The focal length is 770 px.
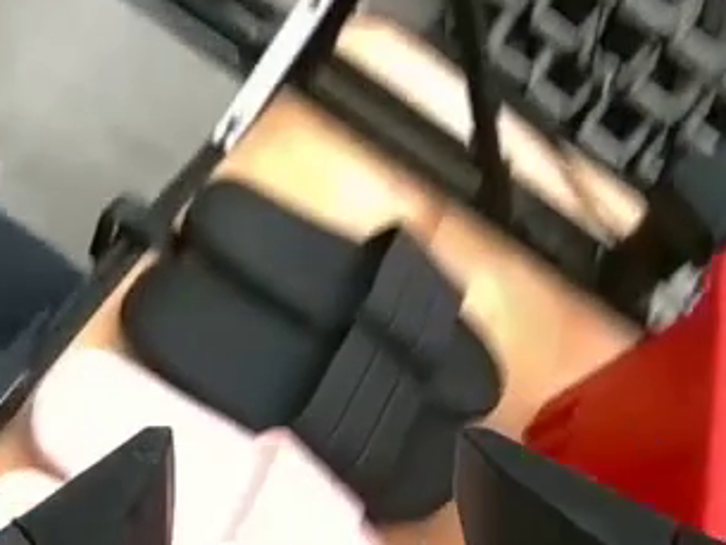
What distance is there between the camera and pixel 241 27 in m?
0.68

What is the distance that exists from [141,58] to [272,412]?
1.52 m

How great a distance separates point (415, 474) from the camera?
0.51 metres

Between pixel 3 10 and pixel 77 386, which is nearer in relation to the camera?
pixel 77 386

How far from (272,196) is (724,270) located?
0.29 metres

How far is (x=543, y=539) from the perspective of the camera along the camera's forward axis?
83 millimetres

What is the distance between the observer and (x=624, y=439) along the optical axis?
1.522 feet

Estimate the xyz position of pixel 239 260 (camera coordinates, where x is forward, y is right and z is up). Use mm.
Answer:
(524, -86, 8)

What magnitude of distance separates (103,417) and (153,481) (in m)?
0.36

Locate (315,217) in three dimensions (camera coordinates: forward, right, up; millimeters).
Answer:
(583, -38, 40)

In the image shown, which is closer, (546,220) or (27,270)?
(27,270)

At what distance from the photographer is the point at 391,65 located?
75.9cm

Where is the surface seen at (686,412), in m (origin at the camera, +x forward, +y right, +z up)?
(0.422, 0.164, -0.073)

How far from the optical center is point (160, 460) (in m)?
0.09

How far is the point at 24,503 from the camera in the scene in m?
0.38

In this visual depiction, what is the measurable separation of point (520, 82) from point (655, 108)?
35.5 centimetres

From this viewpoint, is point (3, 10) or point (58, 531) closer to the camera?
point (58, 531)

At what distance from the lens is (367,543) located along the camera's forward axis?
1.482 feet

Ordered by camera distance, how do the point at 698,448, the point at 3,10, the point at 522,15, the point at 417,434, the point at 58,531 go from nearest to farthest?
1. the point at 58,531
2. the point at 698,448
3. the point at 417,434
4. the point at 3,10
5. the point at 522,15

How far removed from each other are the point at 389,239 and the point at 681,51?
1.79 metres

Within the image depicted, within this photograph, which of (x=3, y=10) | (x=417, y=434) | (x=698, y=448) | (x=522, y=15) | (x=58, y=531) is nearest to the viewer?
(x=58, y=531)

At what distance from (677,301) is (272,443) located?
44.8cm

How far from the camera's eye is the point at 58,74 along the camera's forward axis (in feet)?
5.34
